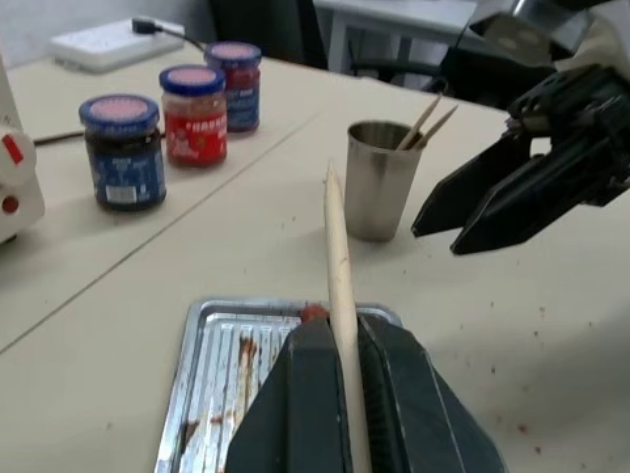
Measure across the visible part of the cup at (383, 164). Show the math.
Real size ~ 9.7 cm
Opposite edges: (378, 241), (386, 122)
Size in pixels = sqrt((386 - 378)**2 + (241 - 122)**2) = 119 px
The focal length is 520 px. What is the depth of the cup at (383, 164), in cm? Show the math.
Distance from the camera = focal length * real size / size in pixels = 520 * 9.7 / 119 = 42.4 cm
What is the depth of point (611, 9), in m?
0.22
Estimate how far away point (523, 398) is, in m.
0.31
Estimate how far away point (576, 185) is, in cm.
23.1
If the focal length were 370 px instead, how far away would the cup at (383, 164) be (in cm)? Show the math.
Distance from the camera = focal length * real size / size in pixels = 370 * 9.7 / 119 = 30.2 cm
